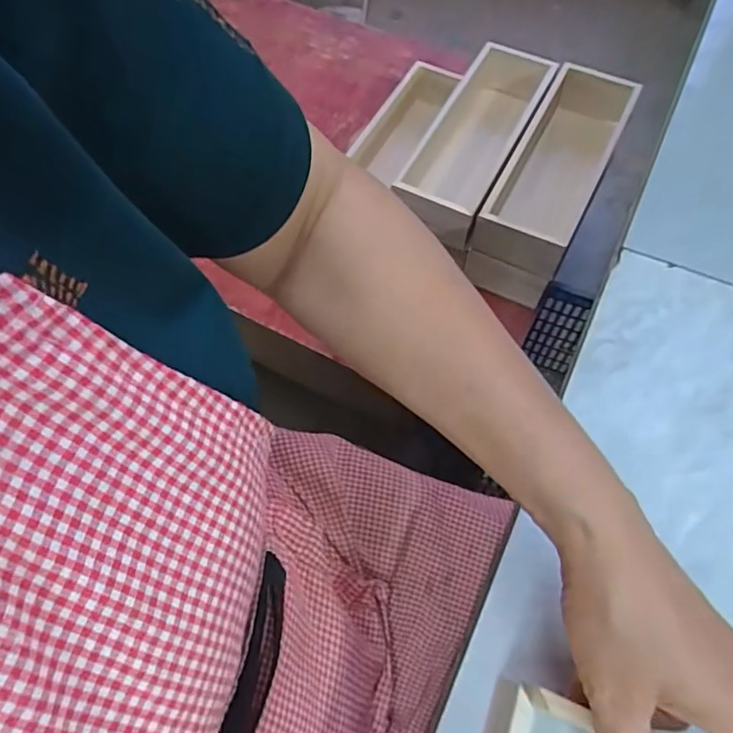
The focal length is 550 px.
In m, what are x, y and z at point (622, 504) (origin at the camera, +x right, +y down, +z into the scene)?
(0.114, 0.062, 0.246)

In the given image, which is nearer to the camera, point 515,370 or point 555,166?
point 515,370

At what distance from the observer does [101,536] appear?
13.5 centimetres

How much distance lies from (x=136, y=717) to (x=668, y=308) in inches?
16.28

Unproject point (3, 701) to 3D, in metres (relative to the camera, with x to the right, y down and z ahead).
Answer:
(-0.077, 0.071, 0.118)

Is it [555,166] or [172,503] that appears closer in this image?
[172,503]

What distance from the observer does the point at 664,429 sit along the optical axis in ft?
1.235

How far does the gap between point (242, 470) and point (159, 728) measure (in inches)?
2.76

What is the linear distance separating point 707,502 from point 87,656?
35.8cm

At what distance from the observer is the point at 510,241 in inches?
24.35

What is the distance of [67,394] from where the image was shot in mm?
128

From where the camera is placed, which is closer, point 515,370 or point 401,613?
point 515,370

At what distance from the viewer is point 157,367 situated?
14.9 cm

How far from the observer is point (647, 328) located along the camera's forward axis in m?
0.407

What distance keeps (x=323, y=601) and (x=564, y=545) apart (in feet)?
0.564

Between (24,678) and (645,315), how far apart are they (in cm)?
42.0

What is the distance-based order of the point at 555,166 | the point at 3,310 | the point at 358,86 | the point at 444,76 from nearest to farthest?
1. the point at 3,310
2. the point at 555,166
3. the point at 444,76
4. the point at 358,86

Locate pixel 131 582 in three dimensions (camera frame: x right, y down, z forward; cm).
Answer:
(-5.9, 5.4, 14.0)

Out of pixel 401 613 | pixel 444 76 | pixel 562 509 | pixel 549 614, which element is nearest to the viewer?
pixel 562 509

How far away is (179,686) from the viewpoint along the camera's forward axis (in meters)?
0.150

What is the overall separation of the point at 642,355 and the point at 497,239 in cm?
26.7

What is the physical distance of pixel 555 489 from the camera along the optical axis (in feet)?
0.803

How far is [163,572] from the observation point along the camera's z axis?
147 millimetres
